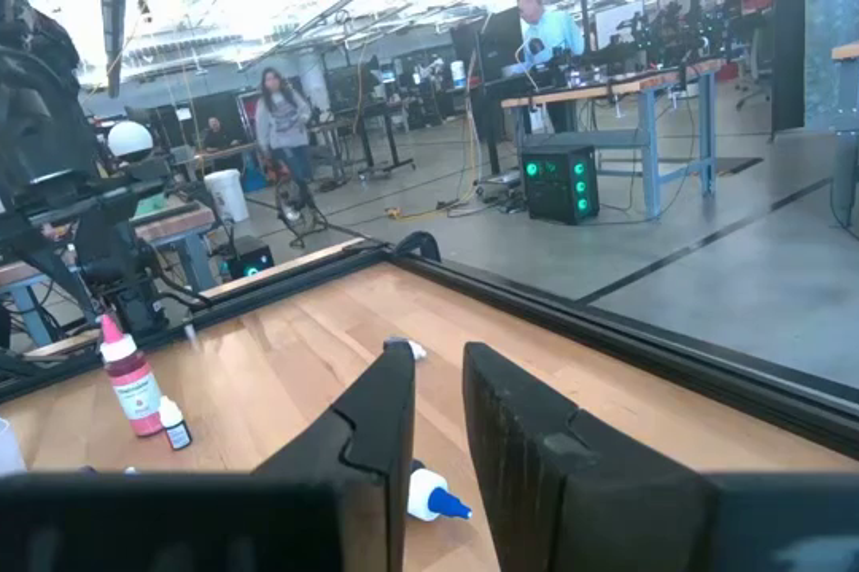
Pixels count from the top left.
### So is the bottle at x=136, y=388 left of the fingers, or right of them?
The bottle at x=136, y=388 is positioned to the gripper's left.

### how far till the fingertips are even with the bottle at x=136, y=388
The remaining forward travel before the fingers are even with the bottle at x=136, y=388 is 312 mm.

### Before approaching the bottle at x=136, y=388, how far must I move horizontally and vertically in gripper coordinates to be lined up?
To line the gripper up with the bottle at x=136, y=388 in its own frame, it should move 246 mm to the left and 197 mm down.

